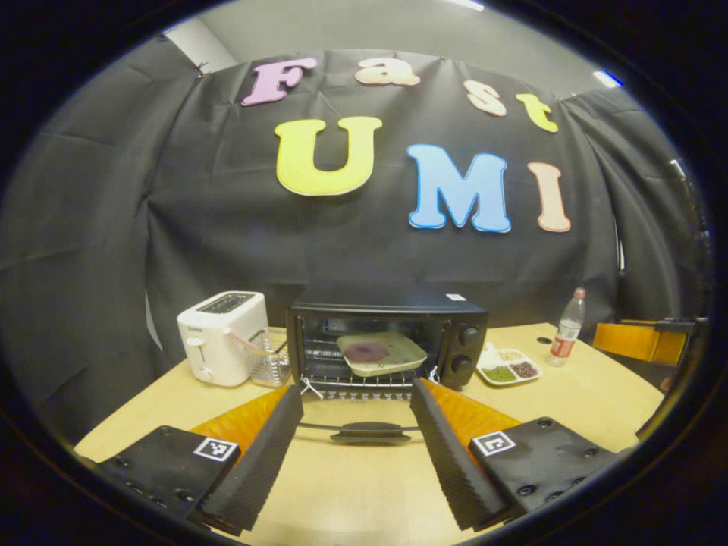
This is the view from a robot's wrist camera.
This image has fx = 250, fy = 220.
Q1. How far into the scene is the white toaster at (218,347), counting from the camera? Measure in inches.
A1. The white toaster at (218,347) is at a depth of 14.4 in.

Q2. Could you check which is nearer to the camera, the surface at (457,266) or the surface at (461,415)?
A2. Checking the surface at (457,266) against the surface at (461,415), the one with less depth is the surface at (461,415).

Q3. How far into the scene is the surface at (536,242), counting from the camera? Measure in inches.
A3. Seen from the camera, the surface at (536,242) lies at a depth of 27.8 in.

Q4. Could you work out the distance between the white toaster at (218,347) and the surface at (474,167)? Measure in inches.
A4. The distance from the white toaster at (218,347) to the surface at (474,167) is 36.2 in.

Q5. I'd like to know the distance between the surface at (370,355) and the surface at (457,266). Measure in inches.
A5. Taking depth into account, the surface at (370,355) and the surface at (457,266) are 17.8 in apart.

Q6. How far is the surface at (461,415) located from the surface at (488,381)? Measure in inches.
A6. The real-world distance between the surface at (461,415) and the surface at (488,381) is approximately 16.7 in.

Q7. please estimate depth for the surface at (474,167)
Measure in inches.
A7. The distance from the camera to the surface at (474,167) is 27.4 in.

